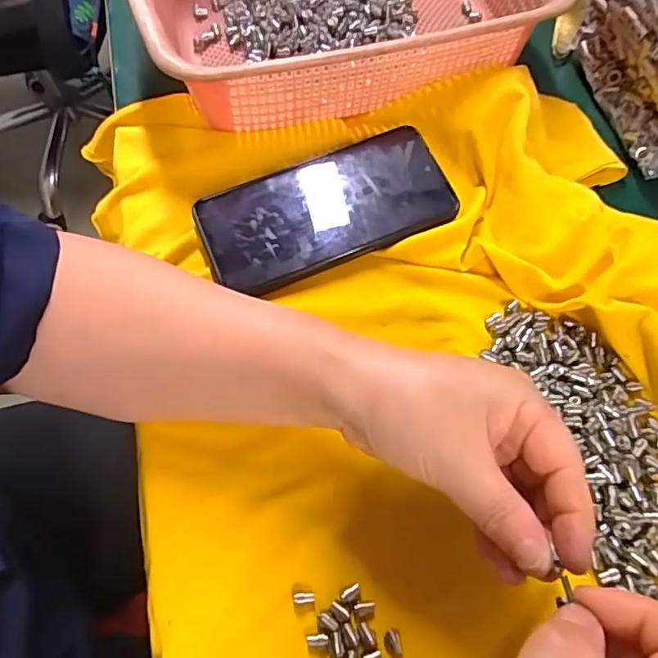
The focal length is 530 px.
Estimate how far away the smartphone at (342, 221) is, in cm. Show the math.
Edges: (206, 257), (438, 167)
Actual span across the view ≈ 16.1 cm
Span in pixels = √((438 - 206)² + (257 - 167)²) = 249 px
Distance = focal length × actual span / span in pixels = 530 × 16.1 / 249 = 34.3 cm
